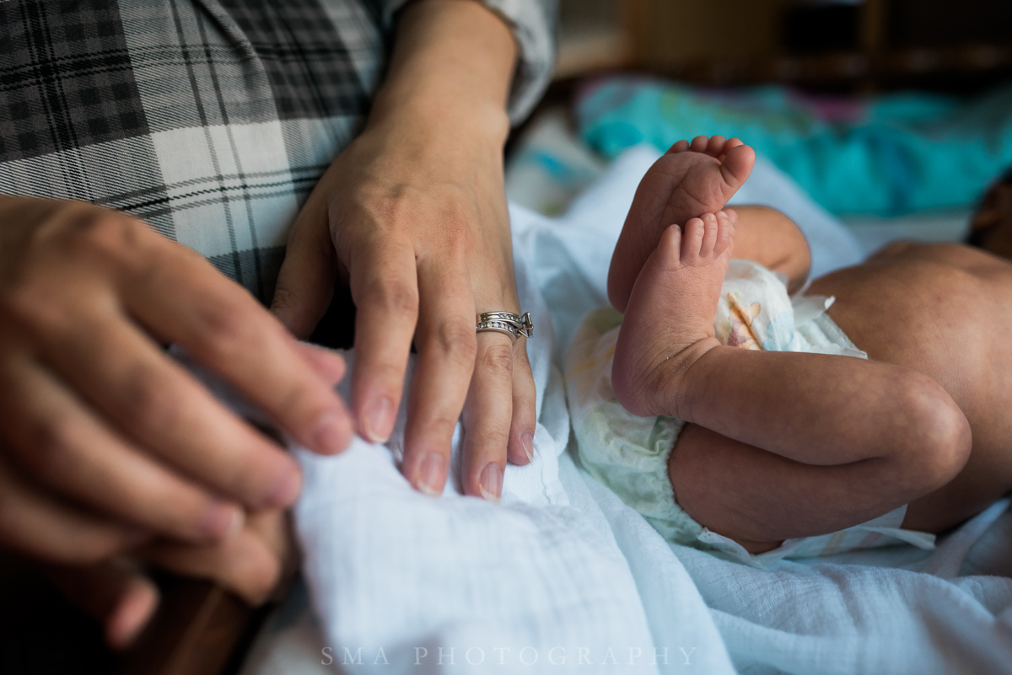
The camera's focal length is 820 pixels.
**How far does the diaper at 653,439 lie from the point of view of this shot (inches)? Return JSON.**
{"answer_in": 11.2}

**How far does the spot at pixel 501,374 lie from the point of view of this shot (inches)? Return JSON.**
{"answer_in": 9.8}

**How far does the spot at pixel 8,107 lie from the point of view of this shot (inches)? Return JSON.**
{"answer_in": 9.8}

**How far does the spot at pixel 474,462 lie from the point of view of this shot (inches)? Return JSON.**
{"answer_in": 9.2}

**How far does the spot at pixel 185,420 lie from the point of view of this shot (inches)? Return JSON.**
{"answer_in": 6.6}

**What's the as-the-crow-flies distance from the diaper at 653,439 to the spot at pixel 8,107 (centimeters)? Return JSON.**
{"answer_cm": 23.2}

